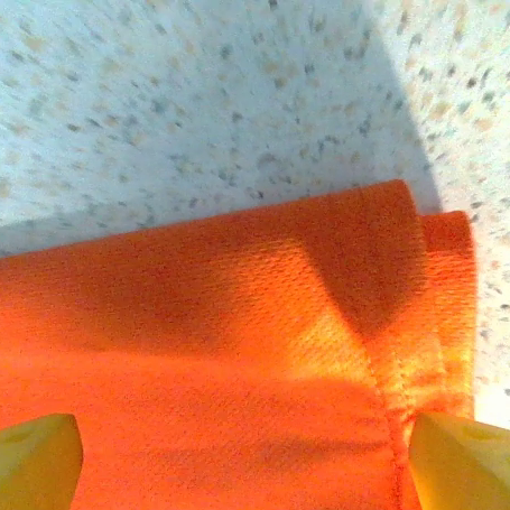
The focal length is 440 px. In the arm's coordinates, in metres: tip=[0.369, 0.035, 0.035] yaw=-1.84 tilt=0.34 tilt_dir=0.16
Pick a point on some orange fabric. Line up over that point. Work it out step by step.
Orange fabric: at (244, 361)
Going straight down, the gripper lands at: (256, 394)
Error right in the picture ≈ -0.003 m
Error up in the picture ≈ 0.010 m
Picture right, in the arm's axes = (cos(yaw), sin(yaw)) = (cos(-1.84), sin(-1.84)) = (-0.266, -0.964)
Picture up, in the arm's axes = (-sin(yaw), cos(yaw)) = (0.964, -0.266)
Move = error right × picture right + error up × picture up = -0.003 × (-0.266, -0.964) + 0.010 × (0.964, -0.266) = (0.010, 0.000) m
New position = tip + move = (0.369, 0.035) + (0.010, 0.000) = (0.379, 0.035) m
Distance to move = √(0.010² + 0.000²) = 0.010 m
Lined up to begin with (within 0.02 m)? 0.010 < 0.02, so yes
